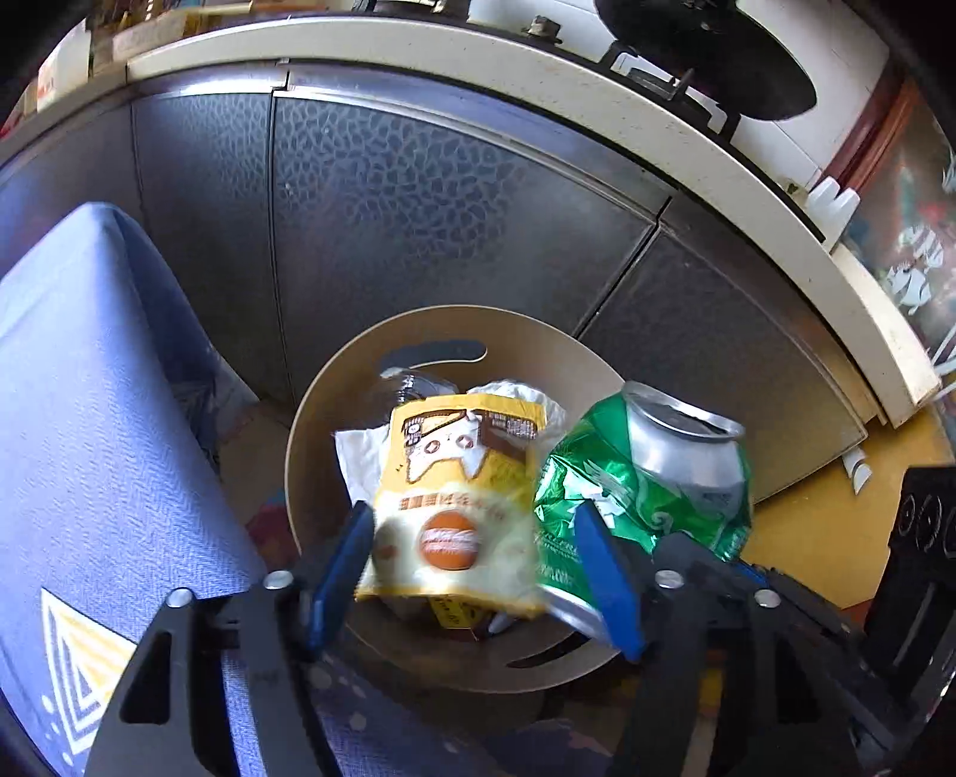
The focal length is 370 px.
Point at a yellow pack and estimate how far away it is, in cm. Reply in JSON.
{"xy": [456, 524], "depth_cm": 12.1}
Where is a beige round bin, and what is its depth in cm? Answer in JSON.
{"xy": [539, 654], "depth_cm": 15.4}
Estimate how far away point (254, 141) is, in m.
0.27
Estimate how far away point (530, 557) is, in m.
0.13
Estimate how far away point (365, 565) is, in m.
0.10
